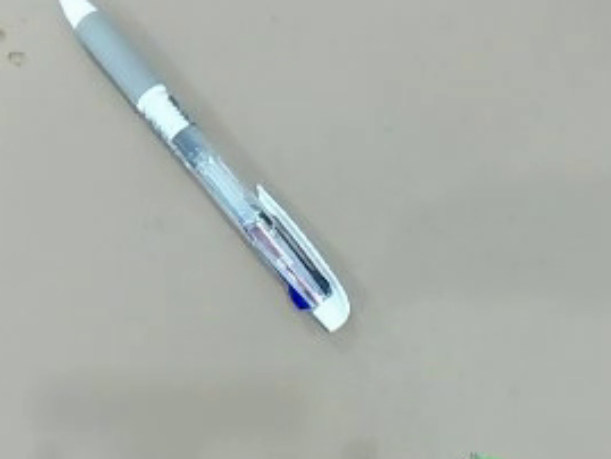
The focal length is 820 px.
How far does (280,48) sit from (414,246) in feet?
0.245

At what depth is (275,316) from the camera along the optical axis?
0.802 ft

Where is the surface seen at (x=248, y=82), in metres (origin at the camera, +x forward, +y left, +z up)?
(0.256, 0.017, 0.046)

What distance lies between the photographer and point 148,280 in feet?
0.811

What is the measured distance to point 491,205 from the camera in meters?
0.248

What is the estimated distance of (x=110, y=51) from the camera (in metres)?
0.252

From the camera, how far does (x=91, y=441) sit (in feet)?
0.787

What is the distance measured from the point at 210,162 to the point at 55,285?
0.062 m

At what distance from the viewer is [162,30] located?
0.851 feet

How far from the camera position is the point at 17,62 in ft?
0.850

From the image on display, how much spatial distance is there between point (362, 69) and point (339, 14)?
20 millimetres

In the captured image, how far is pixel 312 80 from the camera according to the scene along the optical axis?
0.838 feet

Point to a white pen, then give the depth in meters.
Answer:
(205, 157), 0.245 meters

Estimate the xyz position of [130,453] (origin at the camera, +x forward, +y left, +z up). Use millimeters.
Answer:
(239, 52, -68)

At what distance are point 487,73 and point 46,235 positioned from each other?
0.486 ft
